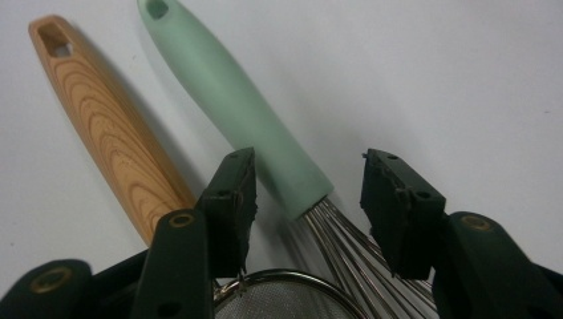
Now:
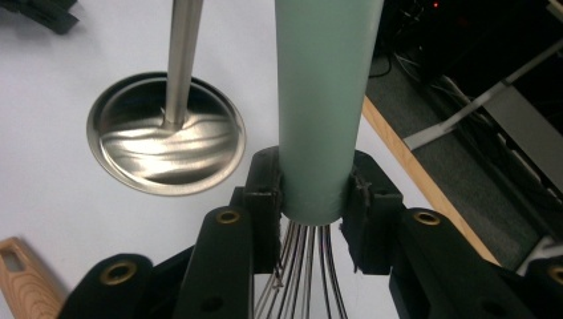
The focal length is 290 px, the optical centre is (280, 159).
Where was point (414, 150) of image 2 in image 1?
out of view
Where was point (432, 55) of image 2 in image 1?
out of view
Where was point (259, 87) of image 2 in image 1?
out of view
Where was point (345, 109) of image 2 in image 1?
moved
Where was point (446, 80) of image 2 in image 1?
out of view
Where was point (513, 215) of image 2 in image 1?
out of view
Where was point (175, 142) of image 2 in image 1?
out of view
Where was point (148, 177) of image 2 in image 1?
out of view
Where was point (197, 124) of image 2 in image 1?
out of view
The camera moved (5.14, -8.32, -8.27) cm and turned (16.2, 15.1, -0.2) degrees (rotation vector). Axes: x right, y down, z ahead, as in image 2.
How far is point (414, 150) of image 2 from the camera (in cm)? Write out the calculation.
Same point in image 1: out of view, so can't triangulate
Depth by eye ≈ 144.1 cm
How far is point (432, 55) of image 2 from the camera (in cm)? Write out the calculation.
Same point in image 1: out of view, so can't triangulate
Depth by eye ≈ 165.3 cm
